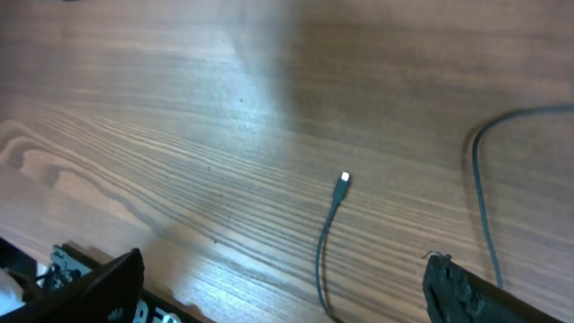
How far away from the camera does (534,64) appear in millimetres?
268

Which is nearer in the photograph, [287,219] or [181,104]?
[287,219]

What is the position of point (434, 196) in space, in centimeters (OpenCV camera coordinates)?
(14.7, 3.5, 29.1)

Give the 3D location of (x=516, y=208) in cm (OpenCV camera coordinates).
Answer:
(20.9, 4.3, 26.5)

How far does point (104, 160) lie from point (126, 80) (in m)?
0.139

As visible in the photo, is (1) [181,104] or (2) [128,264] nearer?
(2) [128,264]

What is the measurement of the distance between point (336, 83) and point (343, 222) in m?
0.160

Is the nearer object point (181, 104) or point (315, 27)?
point (315, 27)

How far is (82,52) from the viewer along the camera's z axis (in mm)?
535

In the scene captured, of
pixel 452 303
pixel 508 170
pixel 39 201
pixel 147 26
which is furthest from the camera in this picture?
pixel 39 201

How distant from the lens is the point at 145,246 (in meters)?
0.435

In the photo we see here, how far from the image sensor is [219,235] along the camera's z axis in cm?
38.6

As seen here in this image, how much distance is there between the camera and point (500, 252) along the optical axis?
26.7 cm

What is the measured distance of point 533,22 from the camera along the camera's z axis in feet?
0.889

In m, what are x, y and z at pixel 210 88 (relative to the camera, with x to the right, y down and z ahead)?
(-0.107, -0.103, 0.410)

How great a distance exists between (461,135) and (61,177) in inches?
25.10

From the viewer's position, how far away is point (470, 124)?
0.284 meters

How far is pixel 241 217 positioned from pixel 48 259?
42.3 centimetres

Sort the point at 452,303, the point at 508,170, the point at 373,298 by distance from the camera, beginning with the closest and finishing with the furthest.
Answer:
the point at 452,303, the point at 508,170, the point at 373,298

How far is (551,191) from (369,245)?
16.7 cm

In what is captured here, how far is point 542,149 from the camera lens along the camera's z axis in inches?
10.29

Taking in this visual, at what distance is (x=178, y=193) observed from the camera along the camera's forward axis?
16.45 inches

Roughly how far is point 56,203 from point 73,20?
35.2cm
